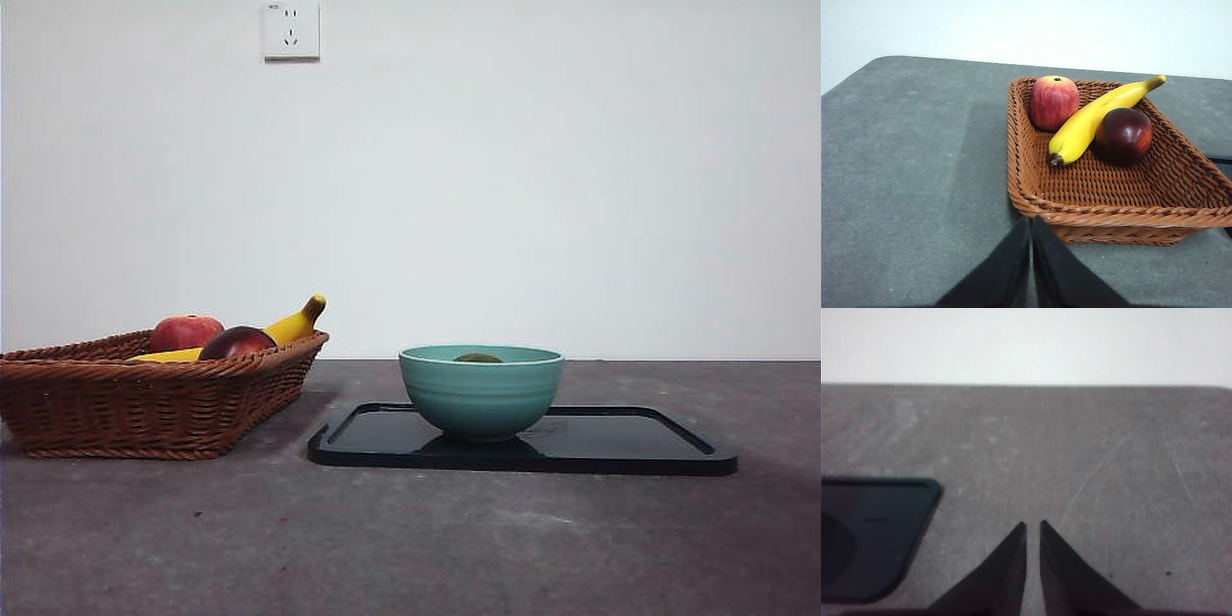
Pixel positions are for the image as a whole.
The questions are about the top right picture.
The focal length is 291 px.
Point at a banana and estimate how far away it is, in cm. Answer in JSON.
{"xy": [1098, 119], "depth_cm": 37.1}
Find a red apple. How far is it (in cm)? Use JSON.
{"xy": [1053, 101], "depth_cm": 38.0}
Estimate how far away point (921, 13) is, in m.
0.628
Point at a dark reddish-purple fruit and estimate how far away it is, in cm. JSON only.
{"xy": [1123, 134], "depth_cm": 32.9}
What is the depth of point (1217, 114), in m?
0.558
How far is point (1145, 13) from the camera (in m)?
0.652
